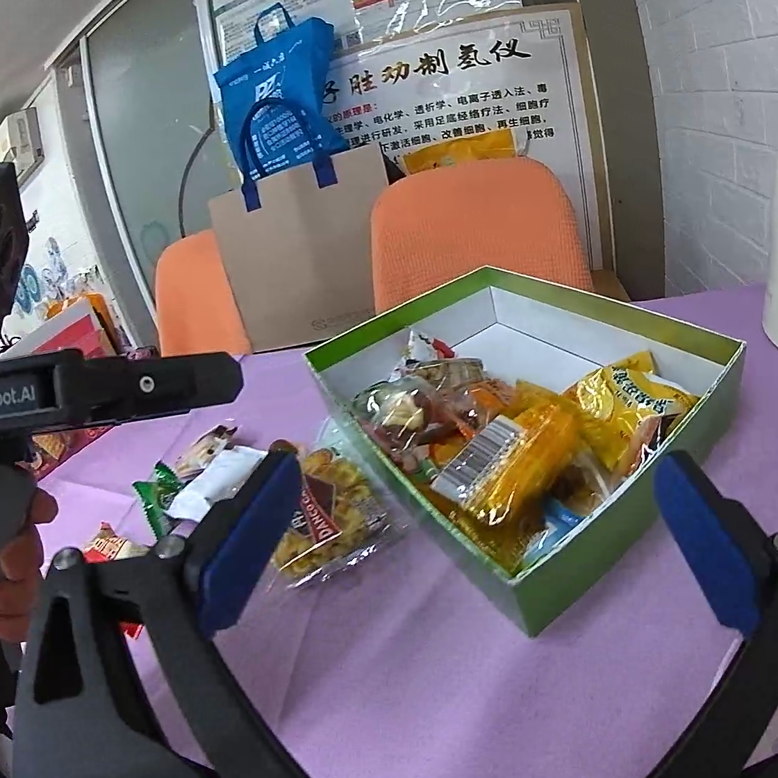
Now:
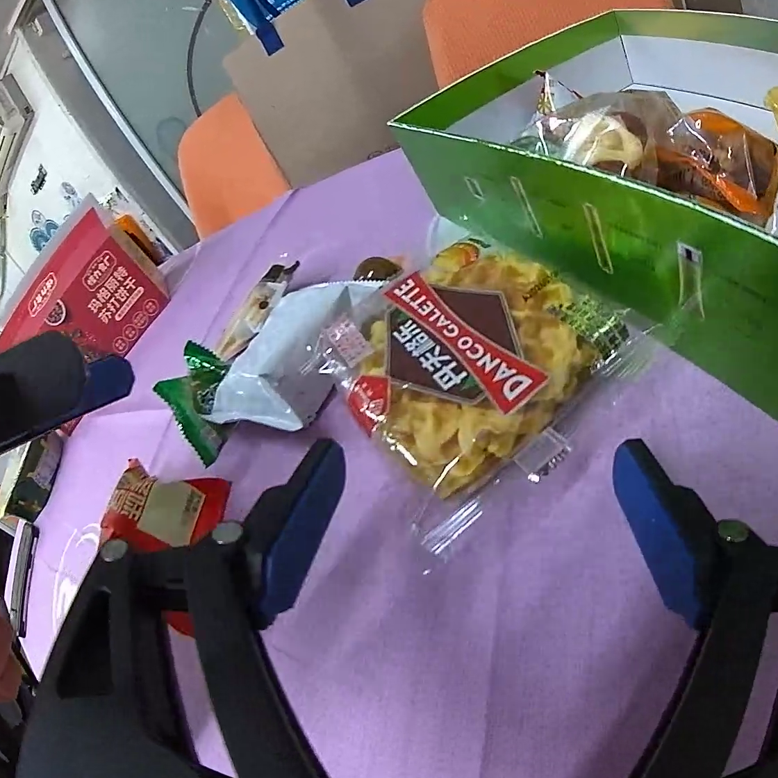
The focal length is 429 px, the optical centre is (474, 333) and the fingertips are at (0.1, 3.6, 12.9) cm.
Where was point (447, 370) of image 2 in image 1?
[298, 519]
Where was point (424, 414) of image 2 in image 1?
[283, 537]
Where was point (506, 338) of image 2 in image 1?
[328, 509]
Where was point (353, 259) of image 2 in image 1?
[270, 436]
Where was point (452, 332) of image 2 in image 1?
[306, 500]
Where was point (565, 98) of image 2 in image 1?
[421, 352]
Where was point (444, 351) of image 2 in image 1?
[299, 509]
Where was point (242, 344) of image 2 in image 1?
[193, 472]
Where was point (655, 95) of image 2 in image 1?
[463, 365]
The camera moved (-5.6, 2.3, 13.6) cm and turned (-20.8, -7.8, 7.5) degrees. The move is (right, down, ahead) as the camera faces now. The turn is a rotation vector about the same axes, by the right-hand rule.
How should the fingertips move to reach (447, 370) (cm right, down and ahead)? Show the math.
Same point in image 1: (298, 519)
Lens distortion: too large to triangulate
Estimated depth ≈ 13.5 cm
Right of the camera = (x - centre x) · depth / focal length = (447 - 474) · 13.5 / 429 = -0.8 cm
Down from the camera = (y - centre y) · depth / focal length = (370 - 333) · 13.5 / 429 = 1.2 cm
From the fingertips = (right, down, depth) - fingertips = (-0.8, 1.2, 13.5) - (0.1, 3.6, 12.9) = (-0.9, -2.4, 0.6) cm
Would closing now pinch that exact spot? no
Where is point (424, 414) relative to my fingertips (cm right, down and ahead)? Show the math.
Same point in image 1: (283, 537)
Lens distortion: too large to triangulate
Estimated depth ≈ 12.8 cm
Right of the camera = (x - centre x) · depth / focal length = (424 - 474) · 12.8 / 429 = -1.5 cm
Down from the camera = (y - centre y) · depth / focal length = (414 - 333) · 12.8 / 429 = 2.4 cm
From the fingertips = (right, down, depth) - fingertips = (-1.5, 2.4, 12.8) - (0.1, 3.6, 12.9) = (-1.6, -1.2, -0.1) cm
Would closing now pinch that exact spot? maybe
